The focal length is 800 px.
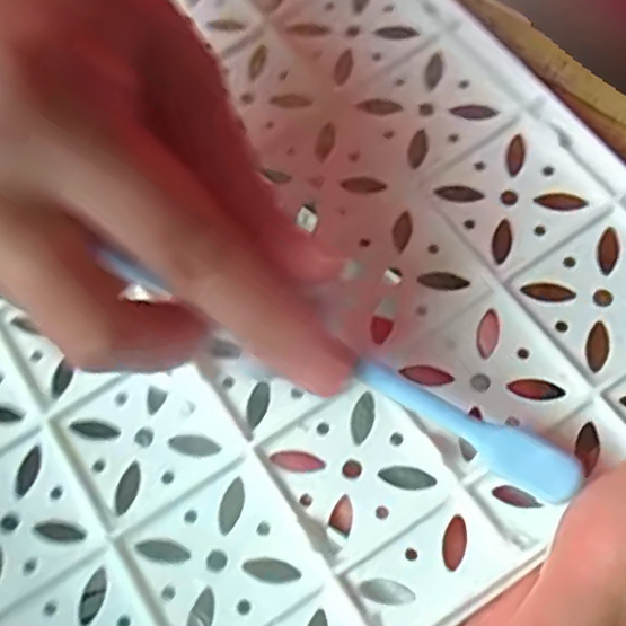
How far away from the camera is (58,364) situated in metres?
0.224

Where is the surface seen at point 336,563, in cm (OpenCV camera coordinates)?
(0.6, 5.9, 18.0)

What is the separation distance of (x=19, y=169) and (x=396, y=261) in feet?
0.336

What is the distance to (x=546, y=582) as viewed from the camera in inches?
5.80

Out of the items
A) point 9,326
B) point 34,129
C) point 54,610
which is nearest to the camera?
point 34,129

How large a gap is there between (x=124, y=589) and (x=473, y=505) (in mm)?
86

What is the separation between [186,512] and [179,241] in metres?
0.072

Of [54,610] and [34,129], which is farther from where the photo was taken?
[54,610]

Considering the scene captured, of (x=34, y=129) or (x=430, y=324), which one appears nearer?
(x=34, y=129)

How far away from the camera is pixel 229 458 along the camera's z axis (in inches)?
7.87

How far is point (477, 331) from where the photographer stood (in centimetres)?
20.4

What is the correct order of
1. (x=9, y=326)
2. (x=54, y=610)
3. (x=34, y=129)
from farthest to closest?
(x=9, y=326) > (x=54, y=610) > (x=34, y=129)

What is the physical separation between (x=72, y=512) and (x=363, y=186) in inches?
4.64

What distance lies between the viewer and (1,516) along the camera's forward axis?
204 millimetres

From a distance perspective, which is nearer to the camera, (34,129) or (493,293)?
(34,129)

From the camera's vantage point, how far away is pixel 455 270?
21.4cm

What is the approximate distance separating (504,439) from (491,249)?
0.197ft

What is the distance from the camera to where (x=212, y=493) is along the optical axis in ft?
0.643

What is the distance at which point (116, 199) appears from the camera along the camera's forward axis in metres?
0.154

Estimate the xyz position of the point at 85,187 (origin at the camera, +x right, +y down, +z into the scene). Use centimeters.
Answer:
(-4.0, -2.1, 15.2)

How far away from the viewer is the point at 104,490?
0.663ft

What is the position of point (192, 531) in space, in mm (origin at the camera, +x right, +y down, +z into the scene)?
(-29, 54, 192)

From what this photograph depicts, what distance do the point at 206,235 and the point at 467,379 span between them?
0.254 feet
